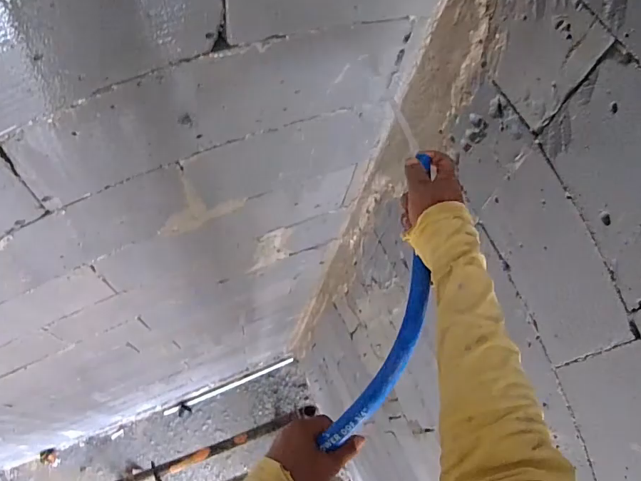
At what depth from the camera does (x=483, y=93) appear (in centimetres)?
60.8

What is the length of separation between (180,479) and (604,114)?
2.967 meters

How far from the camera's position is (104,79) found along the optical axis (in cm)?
45.6

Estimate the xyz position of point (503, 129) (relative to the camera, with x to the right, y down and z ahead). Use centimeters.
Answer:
(26.9, -17.0, 59.4)

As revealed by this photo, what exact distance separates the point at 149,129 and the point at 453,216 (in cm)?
42.6

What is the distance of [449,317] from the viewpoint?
398 mm

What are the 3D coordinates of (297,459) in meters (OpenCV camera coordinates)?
(-0.023, 0.222, 0.406)

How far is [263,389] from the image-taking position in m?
2.745

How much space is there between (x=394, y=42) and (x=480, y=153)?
0.732ft

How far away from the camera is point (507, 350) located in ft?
1.155

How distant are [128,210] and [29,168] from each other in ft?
0.759

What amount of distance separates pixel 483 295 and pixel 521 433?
0.133 meters

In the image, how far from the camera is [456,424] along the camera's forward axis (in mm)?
334

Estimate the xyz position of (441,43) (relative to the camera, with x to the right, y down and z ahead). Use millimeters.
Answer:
(192, -320, 633)

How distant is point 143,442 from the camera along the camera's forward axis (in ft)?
8.172

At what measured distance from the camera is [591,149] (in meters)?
0.459

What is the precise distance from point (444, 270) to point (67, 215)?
578 millimetres

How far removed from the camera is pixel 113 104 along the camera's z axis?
0.501 metres
